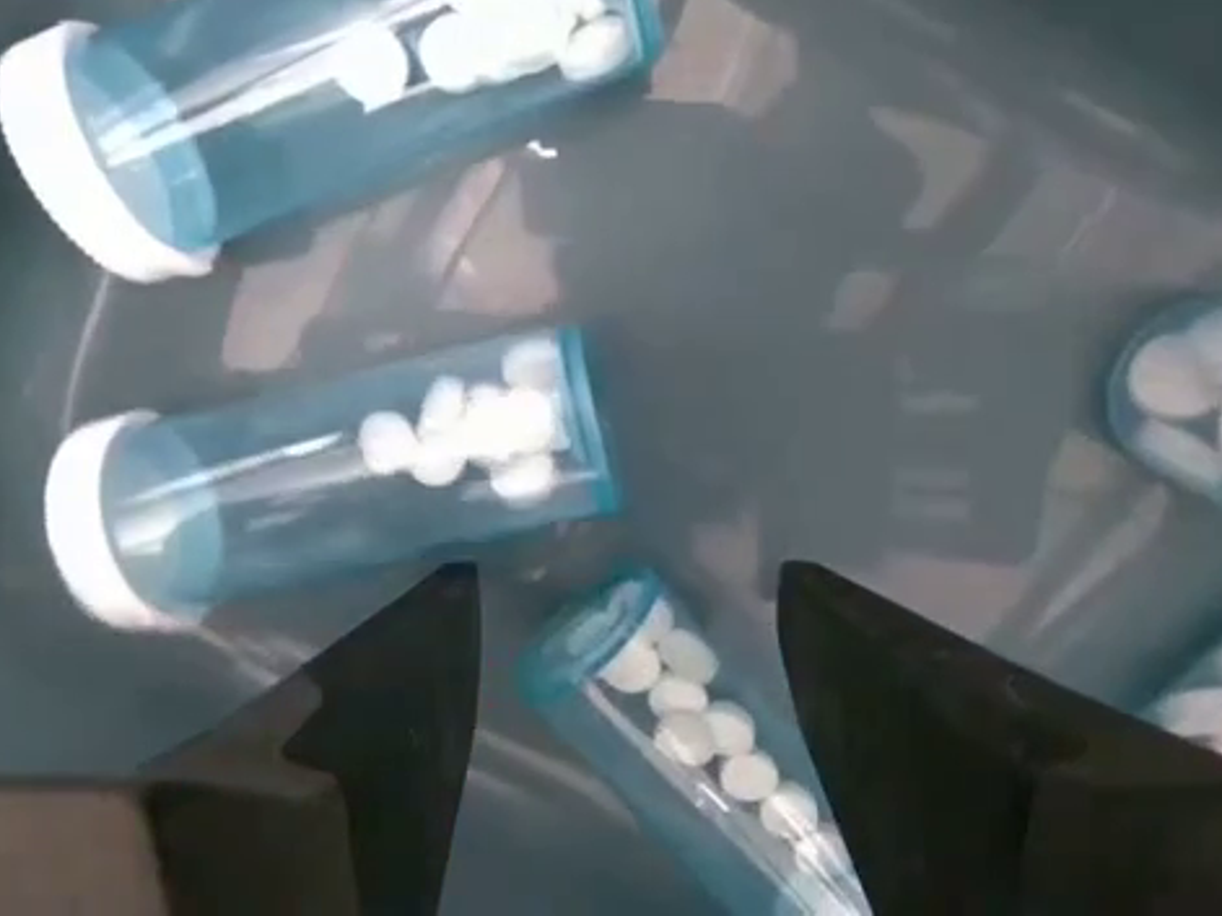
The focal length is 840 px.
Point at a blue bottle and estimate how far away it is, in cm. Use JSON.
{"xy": [242, 110], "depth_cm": 8.8}
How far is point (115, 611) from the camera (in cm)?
9.3
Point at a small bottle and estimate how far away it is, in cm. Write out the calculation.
Pixel: (214, 504)
Opposite edges: (49, 544), (594, 415)
Size in pixels = sqrt((594 - 49)**2 + (544 - 415)**2) = 560 px
Real size ~ 6.1 cm
Distance from the camera = focal length * real size / size in pixels = 840 * 6.1 / 560 = 9.2 cm
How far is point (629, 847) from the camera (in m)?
0.13
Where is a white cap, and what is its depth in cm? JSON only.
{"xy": [73, 190], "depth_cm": 8.0}
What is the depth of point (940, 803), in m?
0.07
